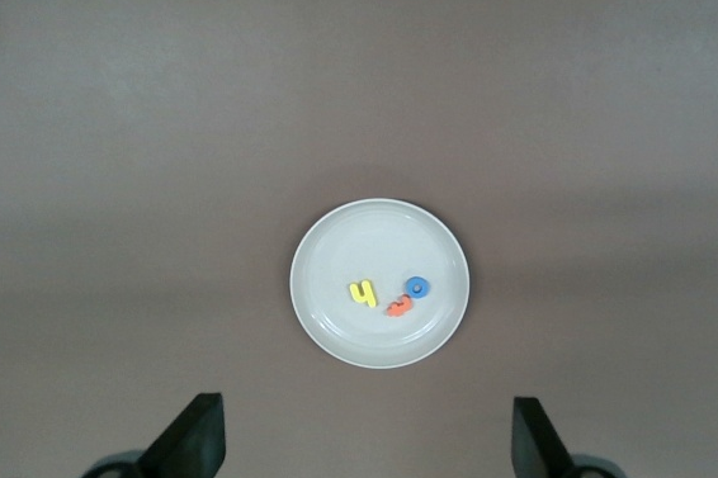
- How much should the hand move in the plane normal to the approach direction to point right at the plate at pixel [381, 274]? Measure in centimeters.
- Move 1.3 cm left and 3.9 cm down.
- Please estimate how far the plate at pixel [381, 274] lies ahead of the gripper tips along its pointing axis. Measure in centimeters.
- Something like 39.8 cm.
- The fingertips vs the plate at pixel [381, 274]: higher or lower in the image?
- In the image, the fingertips appear lower than the plate at pixel [381, 274].
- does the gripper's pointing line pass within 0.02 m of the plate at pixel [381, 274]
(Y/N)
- N.
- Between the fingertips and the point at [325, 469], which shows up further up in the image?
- The fingertips are further up in the image.
